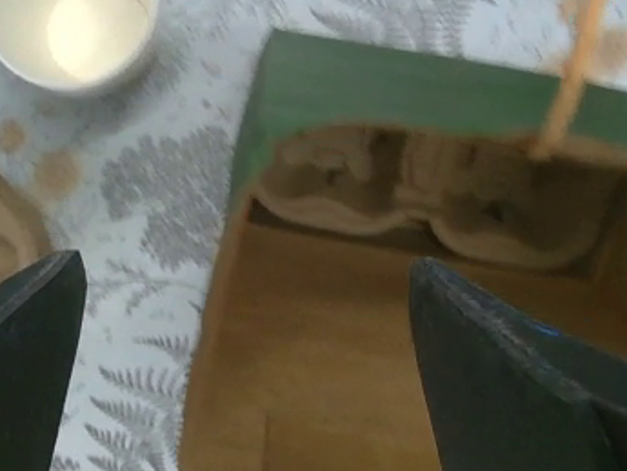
How far is pixel (26, 131) from where the picture was taken? Roughly is fine. Tell me briefly.
Answer: That's 17 in.
How far is pixel (560, 351) from where the picture was taken? Roughly is fine. Tell me briefly.
Answer: That's 4 in.
How far is pixel (473, 239) from where the picture was taken? Roughly is fine. Tell me briefly.
Answer: That's 16 in.
How far is pixel (546, 308) from where the picture was taken? Roughly is fine. Tell me briefly.
Answer: That's 15 in.
How far is pixel (139, 310) from where the picture was taken? Roughly is fine. Tell me briefly.
Answer: That's 18 in.
How far is pixel (69, 317) from where the picture was taken? Roughly is fine. Tell me briefly.
Answer: That's 5 in.
How far does the camera sit from pixel (228, 40)? Roughly is fine. Tell me briefly.
Answer: Depth: 18 in.
